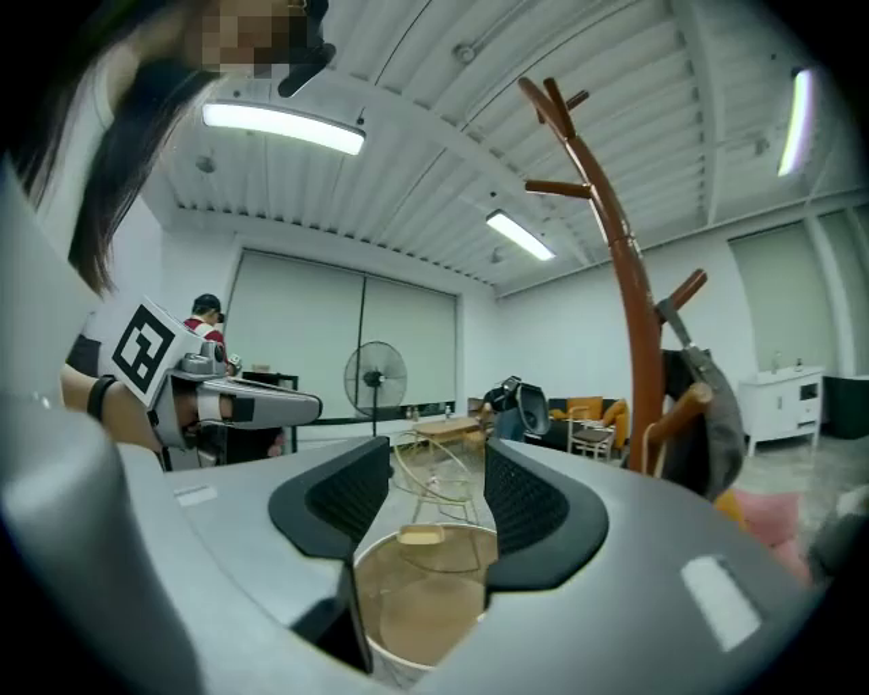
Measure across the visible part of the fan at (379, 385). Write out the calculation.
Physical size ≈ 71.7 cm
Endpoints: (355, 351), (395, 406)
Apparent size = √((395 − 355)² + (406 − 351)²) = 68 px
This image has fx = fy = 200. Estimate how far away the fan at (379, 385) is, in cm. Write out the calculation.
Distance = focal length × physical size / apparent size = 200 × 71.7 / 68 = 210.9 cm
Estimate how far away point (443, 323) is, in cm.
349.4
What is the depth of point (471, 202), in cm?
192.4
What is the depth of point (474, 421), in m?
2.484
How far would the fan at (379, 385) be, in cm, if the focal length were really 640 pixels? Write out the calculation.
Distance = focal length × physical size / apparent size = 640 × 71.7 / 68 = 674.8 cm
